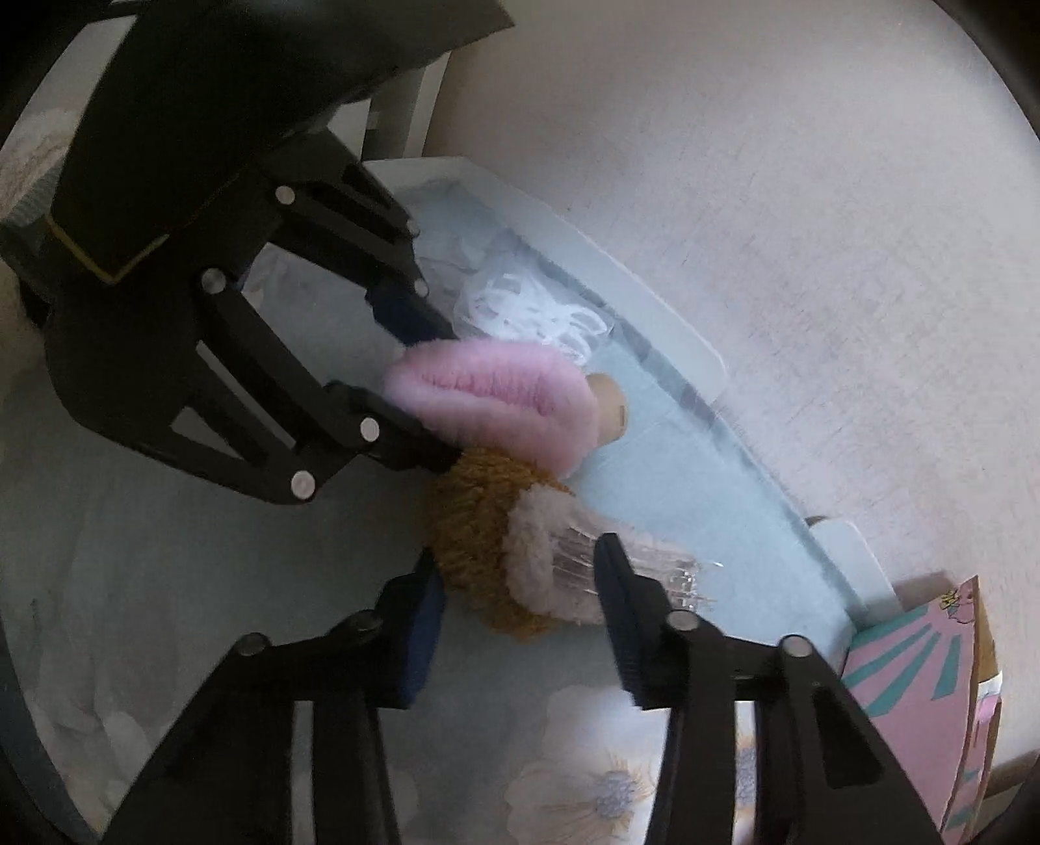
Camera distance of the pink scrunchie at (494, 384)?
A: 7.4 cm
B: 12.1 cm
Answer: B: 12.1 cm
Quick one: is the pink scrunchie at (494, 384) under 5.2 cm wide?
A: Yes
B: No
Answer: A: Yes
